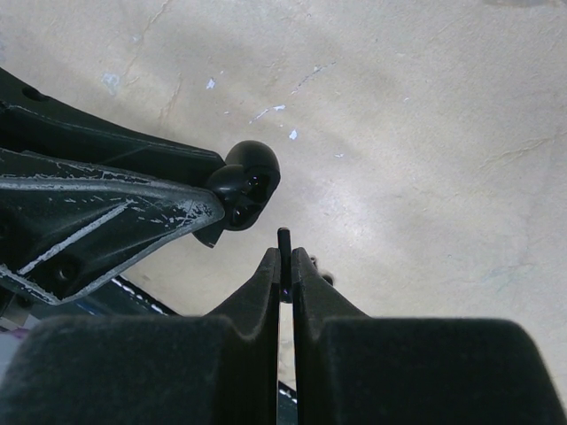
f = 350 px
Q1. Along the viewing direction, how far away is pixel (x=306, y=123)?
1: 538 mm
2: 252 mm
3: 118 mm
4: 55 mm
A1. 2

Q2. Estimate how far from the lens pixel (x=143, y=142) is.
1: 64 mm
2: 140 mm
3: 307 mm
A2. 2

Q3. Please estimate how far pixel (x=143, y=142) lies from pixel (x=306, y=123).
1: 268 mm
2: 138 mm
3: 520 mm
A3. 2

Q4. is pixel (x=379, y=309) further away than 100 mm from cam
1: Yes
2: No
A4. 1

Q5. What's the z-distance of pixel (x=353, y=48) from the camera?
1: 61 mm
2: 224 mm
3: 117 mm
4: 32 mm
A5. 2

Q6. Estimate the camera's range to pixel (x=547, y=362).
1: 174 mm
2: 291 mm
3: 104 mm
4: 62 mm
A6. 2

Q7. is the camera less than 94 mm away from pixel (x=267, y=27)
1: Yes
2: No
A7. 2

